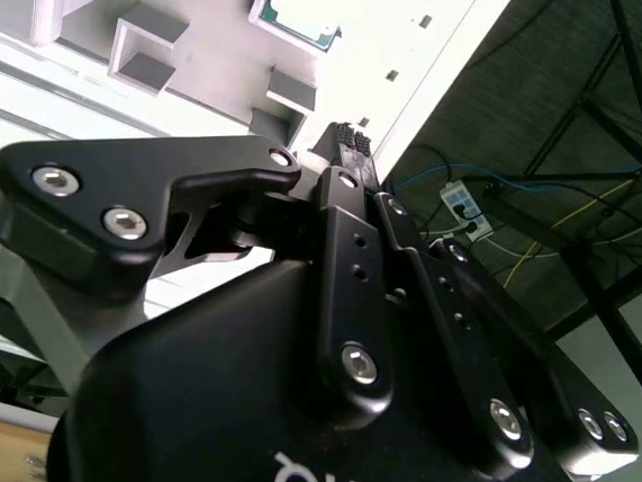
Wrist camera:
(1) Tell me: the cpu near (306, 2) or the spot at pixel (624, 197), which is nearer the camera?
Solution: The cpu near (306, 2).
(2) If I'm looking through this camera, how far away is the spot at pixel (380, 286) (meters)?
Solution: About 0.092 m.
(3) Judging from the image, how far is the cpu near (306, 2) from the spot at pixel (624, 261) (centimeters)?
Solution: About 160.2 cm.
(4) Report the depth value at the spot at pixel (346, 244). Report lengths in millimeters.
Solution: About 97 mm.
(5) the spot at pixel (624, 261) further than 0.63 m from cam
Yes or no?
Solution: Yes.
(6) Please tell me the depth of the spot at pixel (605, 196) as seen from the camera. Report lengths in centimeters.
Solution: About 132.9 cm.
